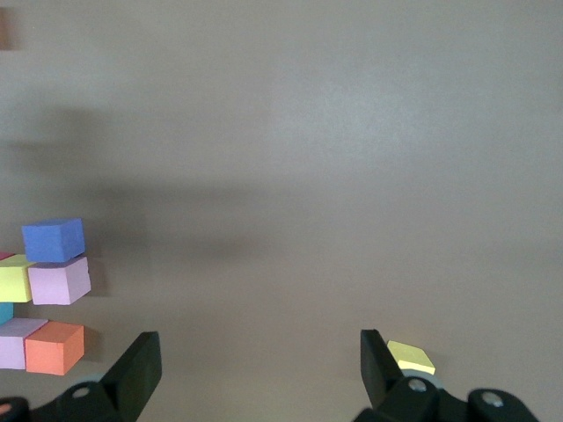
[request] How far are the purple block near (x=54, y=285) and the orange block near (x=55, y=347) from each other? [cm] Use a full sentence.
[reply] The orange block near (x=55, y=347) lies at a distance from the purple block near (x=54, y=285) of about 11.1cm.
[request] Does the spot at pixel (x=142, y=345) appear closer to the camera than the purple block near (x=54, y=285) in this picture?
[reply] Yes.
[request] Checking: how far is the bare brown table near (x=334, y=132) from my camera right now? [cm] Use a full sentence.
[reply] In camera coordinates, the bare brown table near (x=334, y=132) has a depth of 53.4cm.
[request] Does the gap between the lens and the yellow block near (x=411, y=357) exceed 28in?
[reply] No.
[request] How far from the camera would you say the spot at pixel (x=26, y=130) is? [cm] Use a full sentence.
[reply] In this image, the depth of the spot at pixel (x=26, y=130) is roughly 54.8cm.
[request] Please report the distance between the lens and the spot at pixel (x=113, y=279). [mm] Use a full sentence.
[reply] The spot at pixel (x=113, y=279) sits 591mm from the camera.
